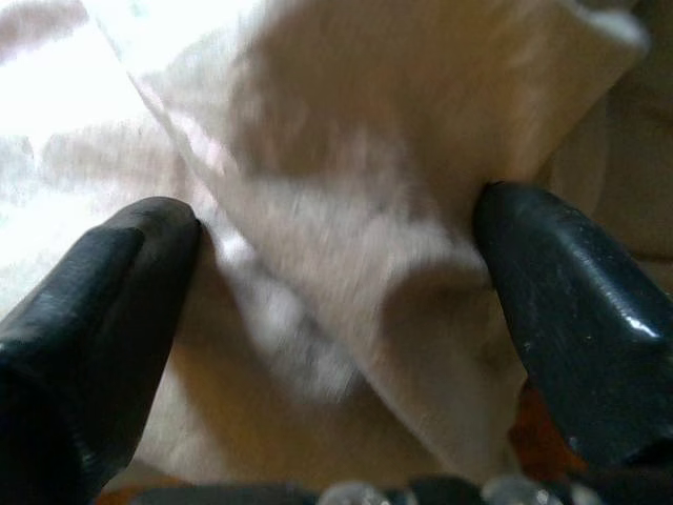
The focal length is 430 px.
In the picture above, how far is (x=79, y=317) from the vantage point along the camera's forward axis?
0.187 ft

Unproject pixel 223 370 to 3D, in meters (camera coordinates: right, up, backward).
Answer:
(-0.025, -0.027, -0.094)

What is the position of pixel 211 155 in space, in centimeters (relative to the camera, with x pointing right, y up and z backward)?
(-2.1, 1.6, -7.0)

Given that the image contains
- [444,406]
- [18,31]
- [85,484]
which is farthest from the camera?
[18,31]

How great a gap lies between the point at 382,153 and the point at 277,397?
0.056 meters

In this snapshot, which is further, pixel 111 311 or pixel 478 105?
pixel 478 105

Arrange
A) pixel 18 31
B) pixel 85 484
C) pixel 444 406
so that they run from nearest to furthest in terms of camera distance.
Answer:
pixel 85 484
pixel 444 406
pixel 18 31

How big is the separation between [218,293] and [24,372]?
45mm

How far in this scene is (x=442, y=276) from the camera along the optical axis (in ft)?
0.261

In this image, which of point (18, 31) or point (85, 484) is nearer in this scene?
point (85, 484)

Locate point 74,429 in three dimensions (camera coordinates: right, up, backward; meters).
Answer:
(-0.035, -0.024, -0.056)

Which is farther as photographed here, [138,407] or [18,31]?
[18,31]

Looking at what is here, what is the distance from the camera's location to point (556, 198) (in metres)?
0.080

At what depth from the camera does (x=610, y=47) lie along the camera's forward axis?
0.298 feet

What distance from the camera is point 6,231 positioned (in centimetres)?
10.3

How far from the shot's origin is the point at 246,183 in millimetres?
72

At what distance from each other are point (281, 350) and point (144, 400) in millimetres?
27

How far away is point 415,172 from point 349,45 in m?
0.026

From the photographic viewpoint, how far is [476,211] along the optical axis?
3.74 inches

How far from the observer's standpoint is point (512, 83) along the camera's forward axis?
0.088 meters

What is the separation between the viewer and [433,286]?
8.0 cm
